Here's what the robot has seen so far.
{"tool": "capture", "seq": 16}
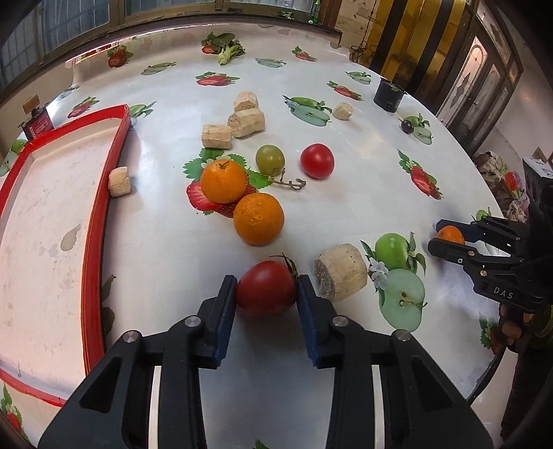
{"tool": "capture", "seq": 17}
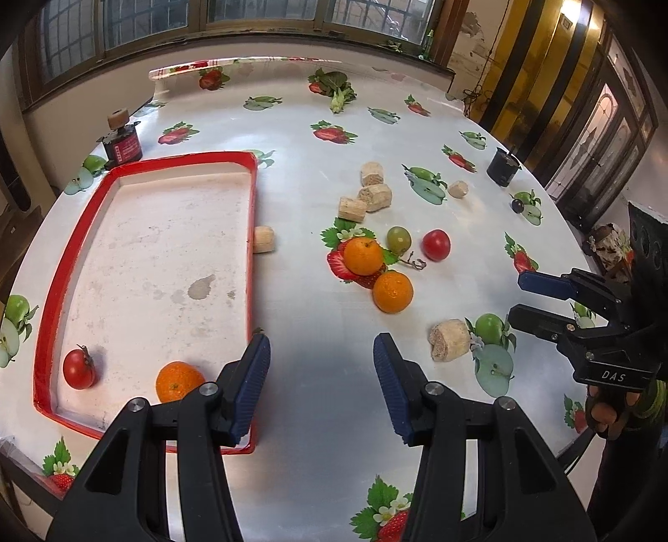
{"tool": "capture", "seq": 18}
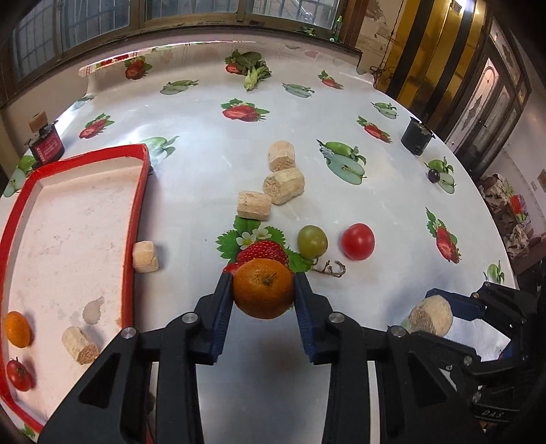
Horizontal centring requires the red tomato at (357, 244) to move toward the left.
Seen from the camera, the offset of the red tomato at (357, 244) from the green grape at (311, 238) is 42mm to the right, 6mm down and 1mm forward.
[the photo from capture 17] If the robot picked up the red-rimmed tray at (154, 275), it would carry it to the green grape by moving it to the right in the frame.
